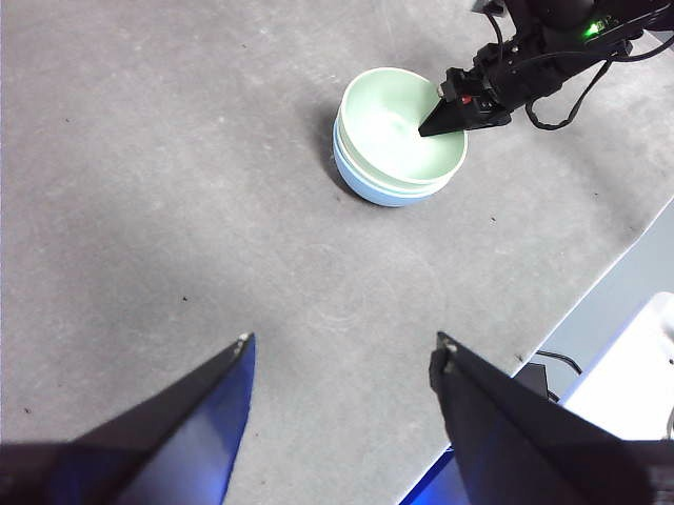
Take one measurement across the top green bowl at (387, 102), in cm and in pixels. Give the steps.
Real size: about 14.5 cm
Opposite edges: (344, 93), (463, 158)
Size in pixels = sqrt((463 - 344)^2 + (158 - 93)^2) = 136 px
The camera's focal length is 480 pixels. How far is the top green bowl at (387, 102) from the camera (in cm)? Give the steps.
Depth = focal length * real size / size in pixels = 480 * 14.5 / 136 = 51.2 cm
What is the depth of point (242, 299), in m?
0.455
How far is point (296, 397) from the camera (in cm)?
42.4
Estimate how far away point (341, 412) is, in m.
0.426
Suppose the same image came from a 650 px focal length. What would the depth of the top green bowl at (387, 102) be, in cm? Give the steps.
Depth = focal length * real size / size in pixels = 650 * 14.5 / 136 = 69.3 cm
